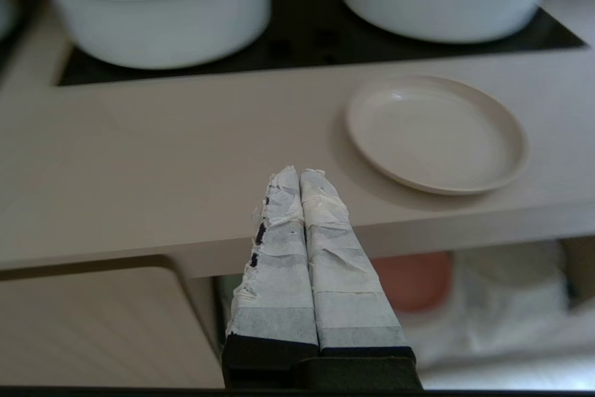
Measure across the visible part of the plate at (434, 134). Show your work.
Real size ≈ 20.1 cm
Edge pixels: (345, 112), (526, 158)
Apparent size = √((526 - 345)² + (158 - 112)²) = 187 px
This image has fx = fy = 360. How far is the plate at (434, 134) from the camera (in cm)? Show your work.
Depth = focal length · real size / apparent size = 360 · 20.1 / 187 = 38.7 cm
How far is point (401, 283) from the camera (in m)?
0.757
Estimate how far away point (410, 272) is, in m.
0.772
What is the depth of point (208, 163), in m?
0.396
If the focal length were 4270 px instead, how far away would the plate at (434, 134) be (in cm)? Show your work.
Depth = focal length · real size / apparent size = 4270 · 20.1 / 187 = 459.0 cm
